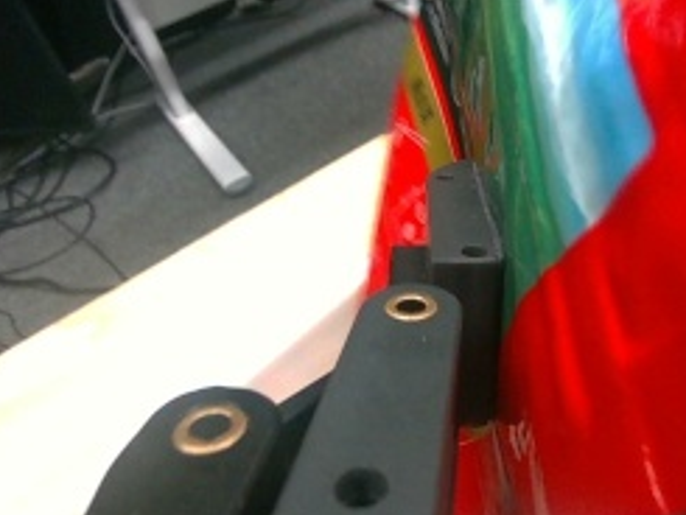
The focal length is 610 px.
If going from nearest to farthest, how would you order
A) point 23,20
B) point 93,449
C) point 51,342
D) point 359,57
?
point 93,449 < point 51,342 < point 23,20 < point 359,57

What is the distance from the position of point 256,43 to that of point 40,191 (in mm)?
743

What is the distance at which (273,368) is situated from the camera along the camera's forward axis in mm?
299

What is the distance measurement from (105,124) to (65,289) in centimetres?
59.1

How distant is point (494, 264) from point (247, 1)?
7.118 feet

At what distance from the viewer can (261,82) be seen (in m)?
1.747

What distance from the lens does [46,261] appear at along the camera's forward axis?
1441 millimetres

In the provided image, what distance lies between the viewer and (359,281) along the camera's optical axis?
32.6cm

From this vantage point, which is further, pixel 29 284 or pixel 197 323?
pixel 29 284

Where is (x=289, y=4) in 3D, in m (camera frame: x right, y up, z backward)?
(-0.170, 0.843, -2.047)

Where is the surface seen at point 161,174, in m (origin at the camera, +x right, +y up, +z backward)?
(-0.436, 0.204, -1.575)

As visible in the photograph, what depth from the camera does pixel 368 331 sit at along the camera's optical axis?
2.83 inches

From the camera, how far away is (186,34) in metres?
1.949

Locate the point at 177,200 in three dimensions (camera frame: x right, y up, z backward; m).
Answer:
(-0.377, 0.136, -1.498)

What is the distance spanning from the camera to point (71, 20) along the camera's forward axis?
5.758ft

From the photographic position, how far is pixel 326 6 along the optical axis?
1996 millimetres

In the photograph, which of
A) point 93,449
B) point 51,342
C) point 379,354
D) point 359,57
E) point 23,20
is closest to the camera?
point 379,354

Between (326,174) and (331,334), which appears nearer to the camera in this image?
(331,334)

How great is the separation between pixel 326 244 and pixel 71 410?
5.75 inches

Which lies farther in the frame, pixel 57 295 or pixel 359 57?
pixel 359 57

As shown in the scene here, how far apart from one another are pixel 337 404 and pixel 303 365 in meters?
0.238

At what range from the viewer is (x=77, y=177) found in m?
1.630
